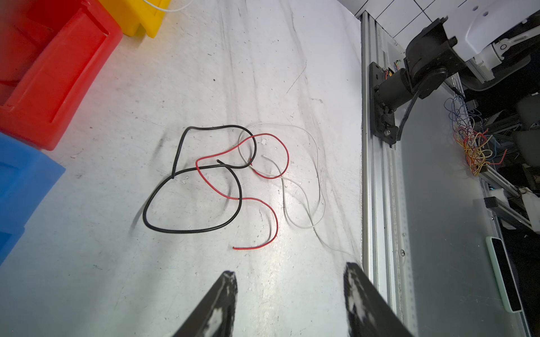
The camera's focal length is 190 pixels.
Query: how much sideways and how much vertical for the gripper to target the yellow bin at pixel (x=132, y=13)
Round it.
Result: left by 13 centimeters, up by 13 centimeters
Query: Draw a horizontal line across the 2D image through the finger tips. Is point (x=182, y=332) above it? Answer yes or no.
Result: no
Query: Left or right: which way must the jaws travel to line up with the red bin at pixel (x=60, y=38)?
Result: left
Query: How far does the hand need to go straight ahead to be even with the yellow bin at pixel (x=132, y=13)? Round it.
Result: 15 centimeters
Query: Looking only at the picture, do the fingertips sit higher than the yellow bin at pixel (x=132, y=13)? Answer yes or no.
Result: no
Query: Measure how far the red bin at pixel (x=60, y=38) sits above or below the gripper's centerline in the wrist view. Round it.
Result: up by 10 centimeters
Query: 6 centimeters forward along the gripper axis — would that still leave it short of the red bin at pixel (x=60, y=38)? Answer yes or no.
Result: yes
